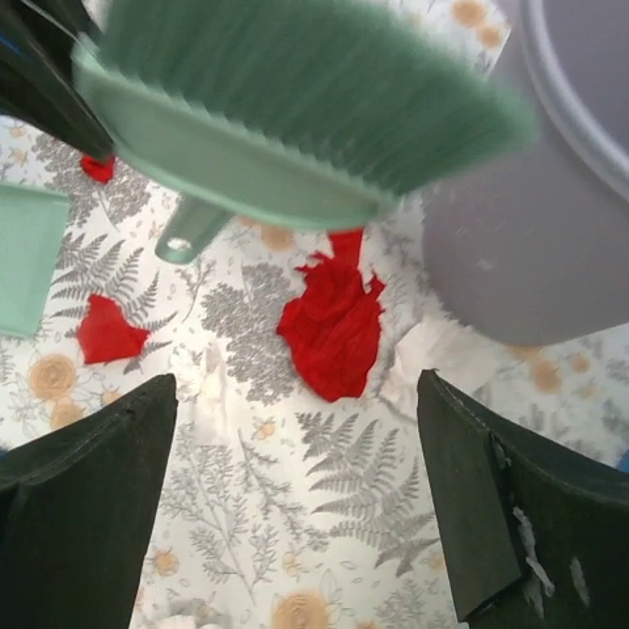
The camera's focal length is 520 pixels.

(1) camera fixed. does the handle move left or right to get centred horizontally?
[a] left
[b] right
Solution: [b] right
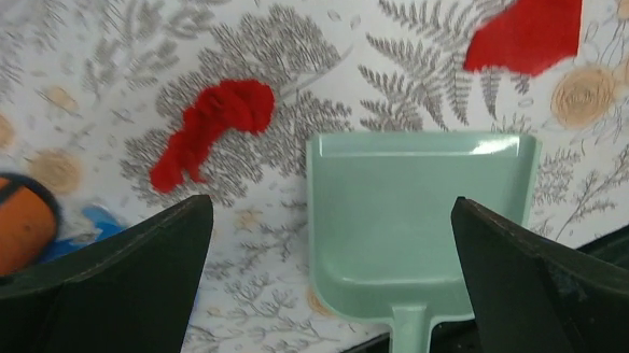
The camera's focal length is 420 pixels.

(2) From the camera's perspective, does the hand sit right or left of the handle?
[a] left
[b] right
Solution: [a] left
